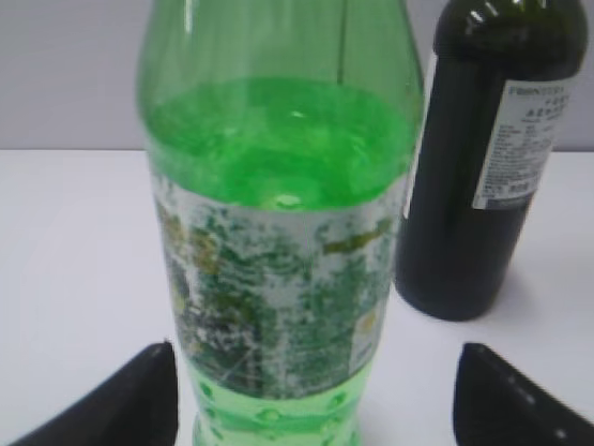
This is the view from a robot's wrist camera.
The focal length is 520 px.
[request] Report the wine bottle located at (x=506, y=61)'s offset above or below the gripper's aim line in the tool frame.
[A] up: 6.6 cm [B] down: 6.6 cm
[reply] [A]
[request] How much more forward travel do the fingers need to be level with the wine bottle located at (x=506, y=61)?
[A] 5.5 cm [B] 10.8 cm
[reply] [B]
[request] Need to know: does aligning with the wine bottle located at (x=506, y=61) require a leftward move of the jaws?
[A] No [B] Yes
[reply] [A]
